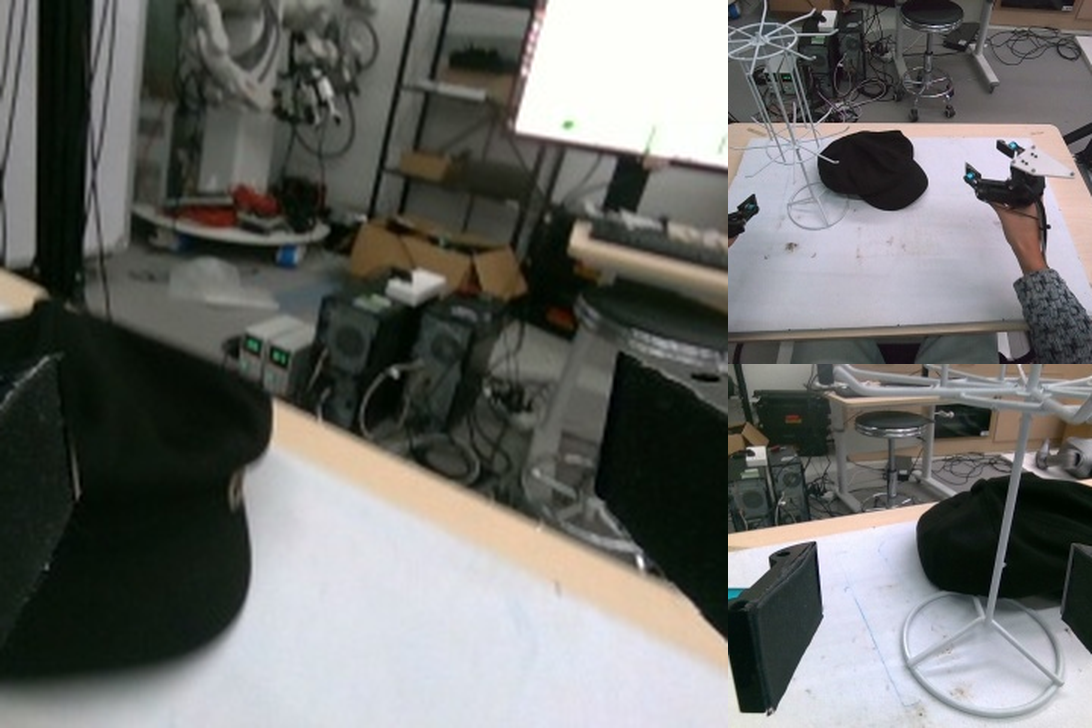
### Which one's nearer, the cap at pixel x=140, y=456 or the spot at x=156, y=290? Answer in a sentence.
That would be the cap at pixel x=140, y=456.

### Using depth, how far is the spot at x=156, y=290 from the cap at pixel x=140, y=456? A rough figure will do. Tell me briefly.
About 2.4 m, straight-line.

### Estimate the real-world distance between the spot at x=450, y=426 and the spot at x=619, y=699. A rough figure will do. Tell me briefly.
About 1.6 m.

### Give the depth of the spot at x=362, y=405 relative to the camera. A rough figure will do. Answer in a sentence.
The camera is 1.7 m from the spot at x=362, y=405.

